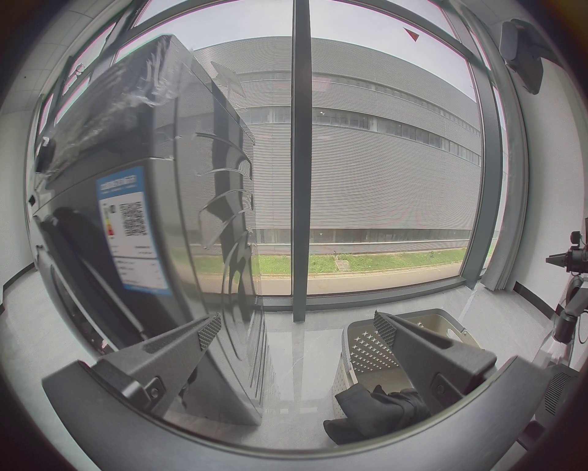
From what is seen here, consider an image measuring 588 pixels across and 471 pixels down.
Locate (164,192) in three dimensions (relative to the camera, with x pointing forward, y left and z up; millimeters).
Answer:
(108, 108, 36)

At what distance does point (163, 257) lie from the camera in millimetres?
123

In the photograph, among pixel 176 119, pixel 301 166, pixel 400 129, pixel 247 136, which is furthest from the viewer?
pixel 400 129

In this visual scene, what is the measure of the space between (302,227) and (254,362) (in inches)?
20.08

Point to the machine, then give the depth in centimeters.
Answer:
[153, 215], 11.0 centimeters

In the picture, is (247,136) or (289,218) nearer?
(247,136)

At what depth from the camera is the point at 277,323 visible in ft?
2.52

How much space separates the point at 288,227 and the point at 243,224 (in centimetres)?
44.2

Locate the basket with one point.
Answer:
(362, 344)

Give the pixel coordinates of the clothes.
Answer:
(374,411)

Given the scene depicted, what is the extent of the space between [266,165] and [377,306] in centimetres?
100.8

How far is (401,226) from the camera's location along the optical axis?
2.756ft

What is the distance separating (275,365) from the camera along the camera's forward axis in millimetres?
539

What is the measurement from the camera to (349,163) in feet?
2.35

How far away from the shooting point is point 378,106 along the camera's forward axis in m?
0.61

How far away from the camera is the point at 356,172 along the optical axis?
0.73m

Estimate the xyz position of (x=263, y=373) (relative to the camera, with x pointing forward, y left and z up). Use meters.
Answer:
(0.477, 0.112, -0.522)

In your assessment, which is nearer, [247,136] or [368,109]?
[247,136]

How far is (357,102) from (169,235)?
91.5 centimetres

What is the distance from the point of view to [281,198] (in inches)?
29.25
